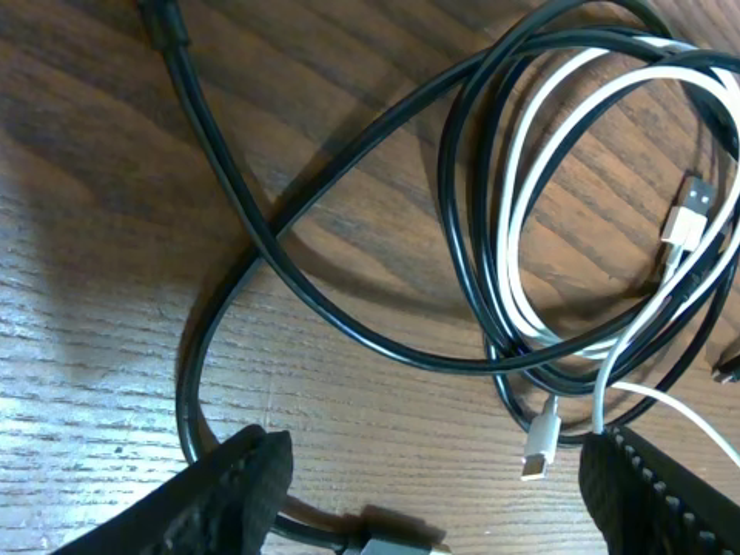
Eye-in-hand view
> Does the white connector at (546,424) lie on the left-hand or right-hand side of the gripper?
right
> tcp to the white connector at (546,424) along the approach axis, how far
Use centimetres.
approx. 6 cm
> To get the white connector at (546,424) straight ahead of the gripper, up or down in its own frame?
down
